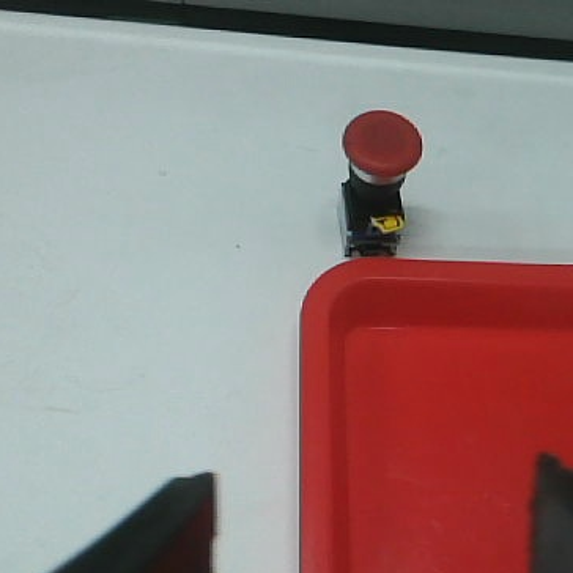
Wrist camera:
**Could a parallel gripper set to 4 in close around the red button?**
Yes

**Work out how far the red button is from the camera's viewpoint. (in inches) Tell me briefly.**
It's about 14.4 in away.

